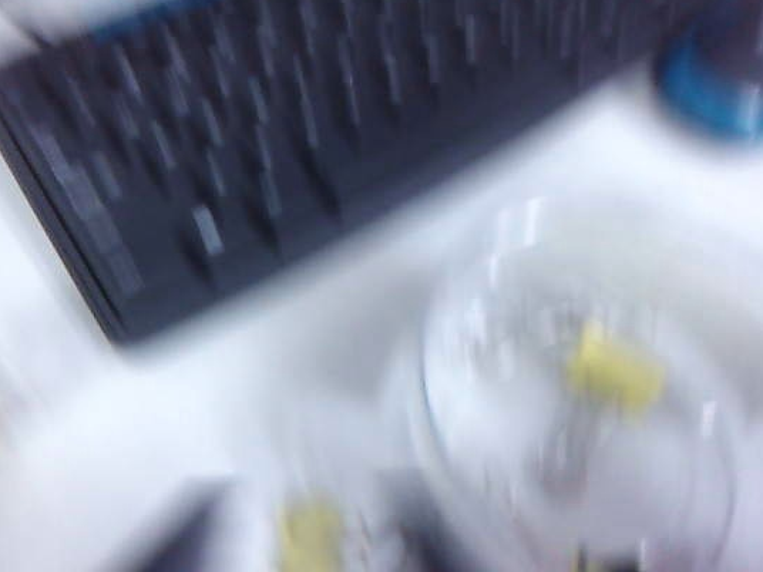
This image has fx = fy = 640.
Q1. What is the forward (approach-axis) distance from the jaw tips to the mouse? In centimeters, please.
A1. approx. 17.4cm

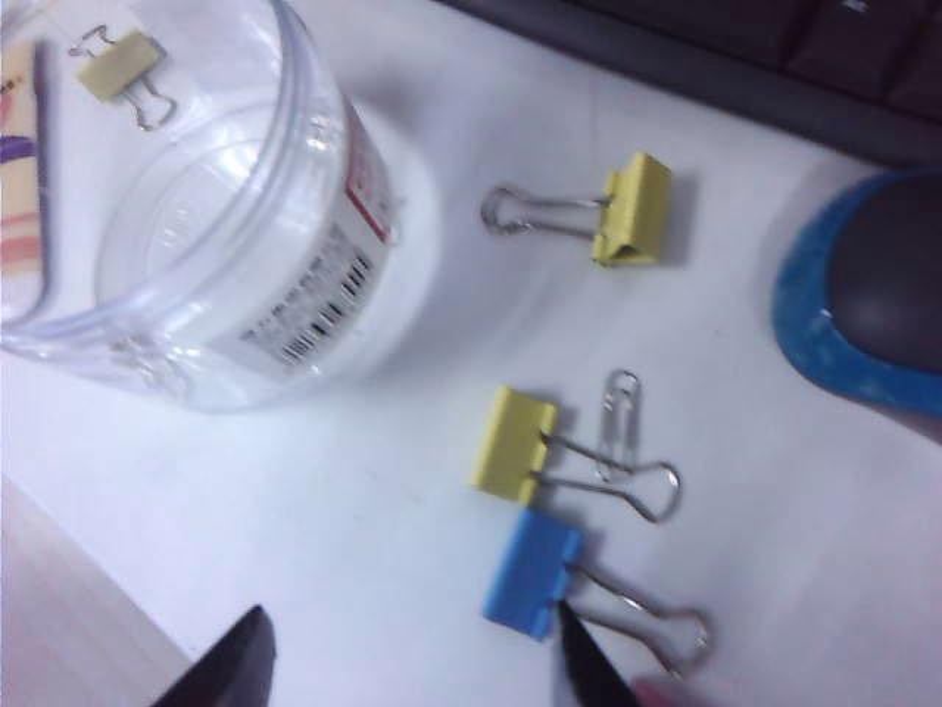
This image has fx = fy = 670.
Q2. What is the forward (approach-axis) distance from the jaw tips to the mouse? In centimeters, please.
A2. approx. 6.0cm

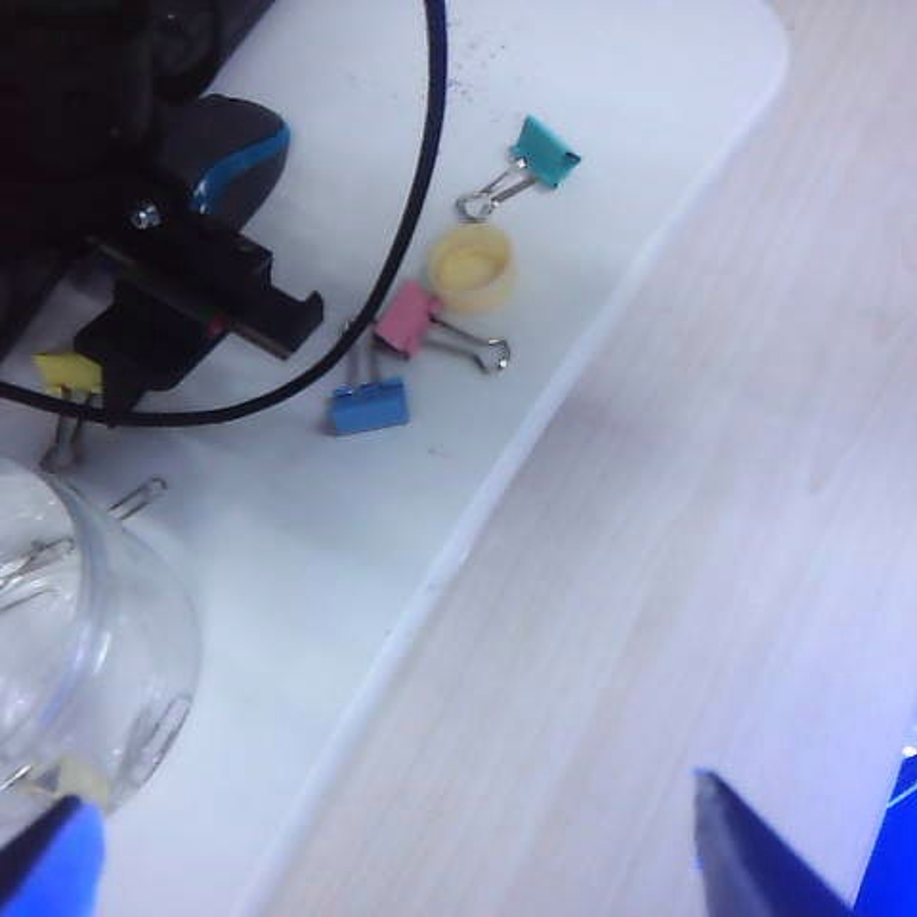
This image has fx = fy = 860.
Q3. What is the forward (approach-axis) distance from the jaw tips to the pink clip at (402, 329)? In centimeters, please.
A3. approx. 23.2cm

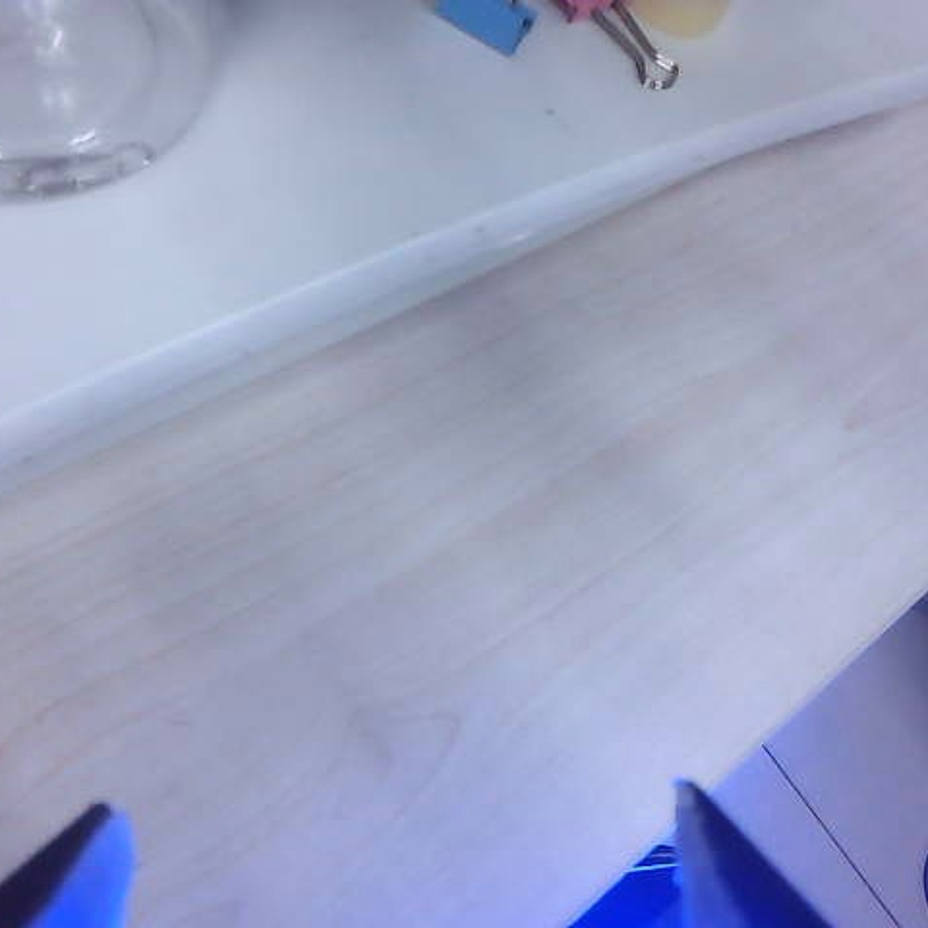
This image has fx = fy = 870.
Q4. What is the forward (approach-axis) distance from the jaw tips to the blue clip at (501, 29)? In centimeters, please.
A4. approx. 21.6cm

